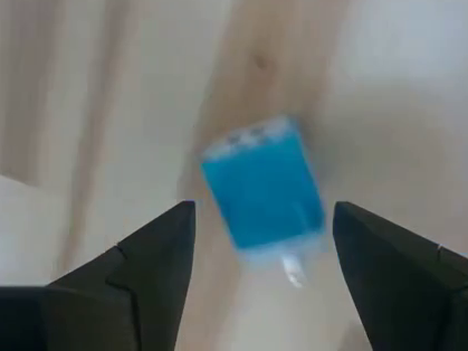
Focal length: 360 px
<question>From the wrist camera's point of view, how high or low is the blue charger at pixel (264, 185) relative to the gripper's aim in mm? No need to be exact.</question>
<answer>up: 7 millimeters</answer>
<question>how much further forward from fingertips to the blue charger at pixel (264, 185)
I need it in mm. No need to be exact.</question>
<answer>5 millimeters</answer>
